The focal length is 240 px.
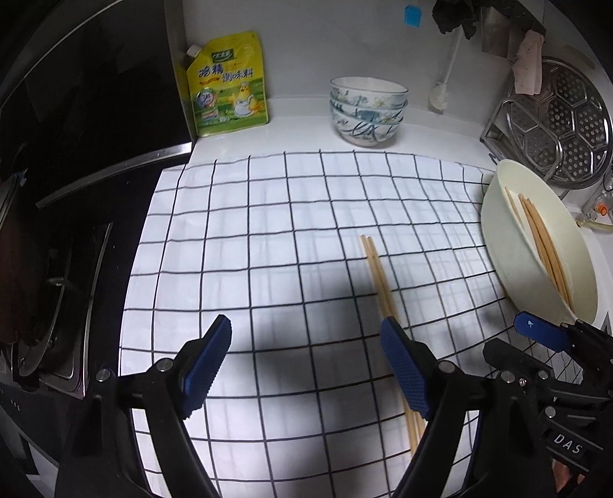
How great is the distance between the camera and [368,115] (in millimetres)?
271

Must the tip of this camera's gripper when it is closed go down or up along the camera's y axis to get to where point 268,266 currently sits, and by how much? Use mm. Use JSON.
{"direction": "up", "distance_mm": 26}

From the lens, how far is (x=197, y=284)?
0.680ft

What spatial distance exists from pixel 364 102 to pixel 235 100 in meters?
0.21

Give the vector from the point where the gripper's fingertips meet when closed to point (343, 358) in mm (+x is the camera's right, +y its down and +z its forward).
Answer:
(32, 52, 54)

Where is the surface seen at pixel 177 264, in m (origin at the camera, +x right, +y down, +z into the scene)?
(-0.131, 0.007, 0.214)

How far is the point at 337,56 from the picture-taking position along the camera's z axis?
0.959 ft

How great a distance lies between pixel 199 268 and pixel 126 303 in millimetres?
89

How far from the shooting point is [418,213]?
272 mm

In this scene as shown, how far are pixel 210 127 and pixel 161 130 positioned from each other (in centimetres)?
8.7

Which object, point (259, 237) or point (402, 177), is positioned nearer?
point (259, 237)

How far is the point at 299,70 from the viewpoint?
0.31 m

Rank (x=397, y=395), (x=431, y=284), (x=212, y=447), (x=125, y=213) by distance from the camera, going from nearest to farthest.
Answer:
1. (x=212, y=447)
2. (x=397, y=395)
3. (x=431, y=284)
4. (x=125, y=213)

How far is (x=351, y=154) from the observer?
0.973 feet

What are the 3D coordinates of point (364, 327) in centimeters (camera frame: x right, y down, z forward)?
(5.3, 6.3, 19.9)

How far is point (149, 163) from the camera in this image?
12.15 inches

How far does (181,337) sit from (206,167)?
0.706 ft

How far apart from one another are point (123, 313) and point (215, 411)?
129 millimetres

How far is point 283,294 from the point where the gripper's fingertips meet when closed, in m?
0.08

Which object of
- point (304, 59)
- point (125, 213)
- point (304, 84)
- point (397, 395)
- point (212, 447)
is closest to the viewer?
point (212, 447)

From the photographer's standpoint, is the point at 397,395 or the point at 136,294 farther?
the point at 136,294

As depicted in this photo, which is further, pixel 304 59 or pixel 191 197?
pixel 304 59

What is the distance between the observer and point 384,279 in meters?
0.22

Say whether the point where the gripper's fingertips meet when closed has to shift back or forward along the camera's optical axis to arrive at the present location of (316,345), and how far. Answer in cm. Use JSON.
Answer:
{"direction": "forward", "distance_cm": 5.9}

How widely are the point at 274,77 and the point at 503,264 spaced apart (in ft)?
1.47

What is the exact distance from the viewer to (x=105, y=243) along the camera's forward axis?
0.23m

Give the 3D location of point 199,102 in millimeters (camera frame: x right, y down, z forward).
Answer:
(-176, -256, 297)
